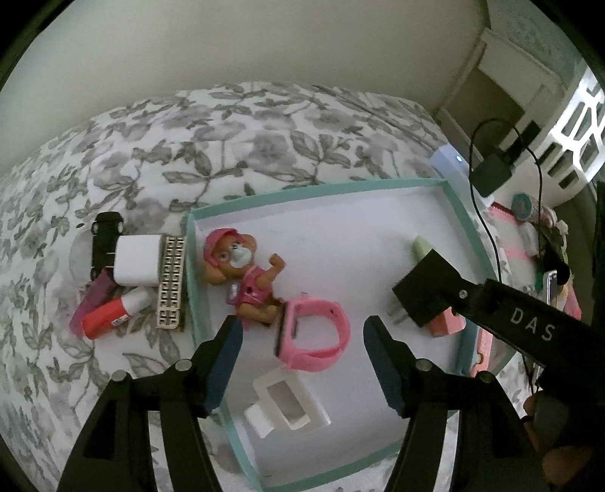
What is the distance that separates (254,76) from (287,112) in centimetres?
15.4

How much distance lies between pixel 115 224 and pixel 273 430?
21.4cm

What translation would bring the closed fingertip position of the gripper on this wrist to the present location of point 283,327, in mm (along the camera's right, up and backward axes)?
(-11, -6, -7)

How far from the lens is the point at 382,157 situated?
0.261 m

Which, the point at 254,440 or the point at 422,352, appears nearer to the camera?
the point at 254,440

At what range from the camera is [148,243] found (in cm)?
15.5

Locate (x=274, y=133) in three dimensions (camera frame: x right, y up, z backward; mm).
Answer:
(-32, 149, -246)

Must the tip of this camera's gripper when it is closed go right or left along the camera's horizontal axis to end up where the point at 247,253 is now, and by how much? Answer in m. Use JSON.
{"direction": "left", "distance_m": 0.037}

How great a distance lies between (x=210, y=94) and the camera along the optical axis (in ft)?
0.919

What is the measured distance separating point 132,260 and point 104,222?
0.057 metres

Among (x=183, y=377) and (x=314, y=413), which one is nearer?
(x=183, y=377)

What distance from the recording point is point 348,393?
0.157m

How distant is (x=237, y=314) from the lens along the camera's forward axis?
15.6 centimetres

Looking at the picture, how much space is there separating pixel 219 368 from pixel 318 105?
0.351m

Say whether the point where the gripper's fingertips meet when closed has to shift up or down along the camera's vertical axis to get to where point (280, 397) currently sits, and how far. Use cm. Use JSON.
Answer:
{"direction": "down", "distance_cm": 5.5}

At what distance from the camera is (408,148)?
0.935 feet

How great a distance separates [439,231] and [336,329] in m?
0.166

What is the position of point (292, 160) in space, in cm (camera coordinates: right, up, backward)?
(-1.0, 10.9, -23.8)

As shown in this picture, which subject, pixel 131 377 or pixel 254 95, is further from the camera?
pixel 254 95

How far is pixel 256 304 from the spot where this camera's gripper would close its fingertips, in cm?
3.8

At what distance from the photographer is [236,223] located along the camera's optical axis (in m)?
0.194

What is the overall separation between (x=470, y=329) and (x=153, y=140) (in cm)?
42.6

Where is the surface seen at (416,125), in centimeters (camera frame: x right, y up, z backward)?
(20.2, 23.8, -32.4)

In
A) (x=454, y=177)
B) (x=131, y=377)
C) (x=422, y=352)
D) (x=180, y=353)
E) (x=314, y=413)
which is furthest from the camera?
(x=454, y=177)

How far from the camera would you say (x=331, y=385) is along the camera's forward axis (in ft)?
0.518

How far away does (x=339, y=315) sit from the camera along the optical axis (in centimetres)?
16.6

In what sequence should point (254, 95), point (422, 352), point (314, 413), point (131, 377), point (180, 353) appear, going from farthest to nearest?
1. point (254, 95)
2. point (422, 352)
3. point (180, 353)
4. point (314, 413)
5. point (131, 377)
